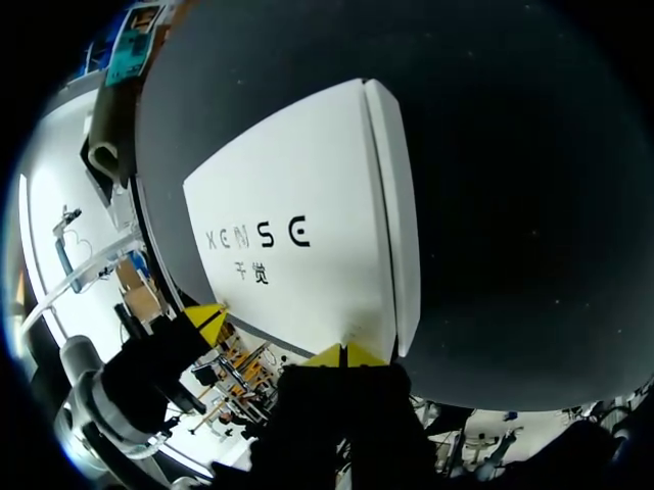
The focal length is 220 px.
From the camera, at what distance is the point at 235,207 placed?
0.384 feet

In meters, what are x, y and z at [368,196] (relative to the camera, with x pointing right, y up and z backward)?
(0.010, 0.023, -0.075)

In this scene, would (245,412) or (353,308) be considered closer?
(353,308)

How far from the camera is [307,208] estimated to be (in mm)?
90

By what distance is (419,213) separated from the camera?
0.374ft

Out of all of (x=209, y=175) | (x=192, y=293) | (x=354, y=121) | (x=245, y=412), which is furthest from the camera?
(x=245, y=412)

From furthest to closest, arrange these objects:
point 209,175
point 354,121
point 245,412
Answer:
point 245,412 → point 209,175 → point 354,121

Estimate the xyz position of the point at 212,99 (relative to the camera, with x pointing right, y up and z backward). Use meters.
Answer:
(-0.139, 0.174, -0.150)

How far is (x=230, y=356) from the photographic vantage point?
269.8cm

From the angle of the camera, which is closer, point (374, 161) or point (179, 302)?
point (374, 161)

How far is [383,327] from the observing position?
9.3 cm

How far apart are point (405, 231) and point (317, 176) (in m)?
0.045

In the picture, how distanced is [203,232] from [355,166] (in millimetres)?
147

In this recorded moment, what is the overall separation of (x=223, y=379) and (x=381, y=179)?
9.666 feet

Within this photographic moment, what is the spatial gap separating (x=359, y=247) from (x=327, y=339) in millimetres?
61

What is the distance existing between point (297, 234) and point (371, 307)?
0.047 m

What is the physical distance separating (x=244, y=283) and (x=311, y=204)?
0.087 m

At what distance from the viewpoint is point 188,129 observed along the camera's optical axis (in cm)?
18.9

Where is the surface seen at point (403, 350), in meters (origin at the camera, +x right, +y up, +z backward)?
(0.035, -0.050, -0.108)

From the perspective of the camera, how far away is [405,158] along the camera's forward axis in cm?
9.2

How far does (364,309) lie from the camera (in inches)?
3.71

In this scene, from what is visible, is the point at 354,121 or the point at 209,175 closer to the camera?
the point at 354,121

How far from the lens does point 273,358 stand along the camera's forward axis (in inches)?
89.38
